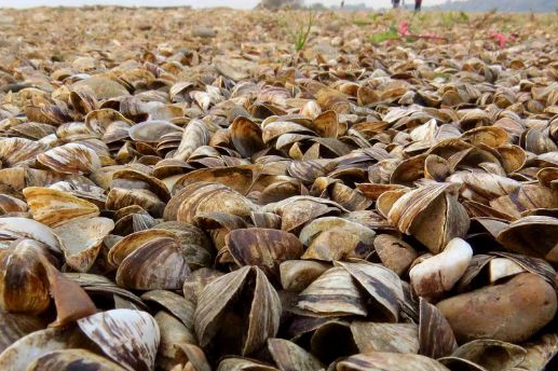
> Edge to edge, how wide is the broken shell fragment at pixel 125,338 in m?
0.012 metres
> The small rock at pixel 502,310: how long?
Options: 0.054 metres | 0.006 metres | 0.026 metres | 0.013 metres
0.026 metres
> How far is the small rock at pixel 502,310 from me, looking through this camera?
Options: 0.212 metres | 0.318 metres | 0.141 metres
0.141 metres
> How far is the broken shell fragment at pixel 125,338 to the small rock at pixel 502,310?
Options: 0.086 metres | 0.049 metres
0.086 metres
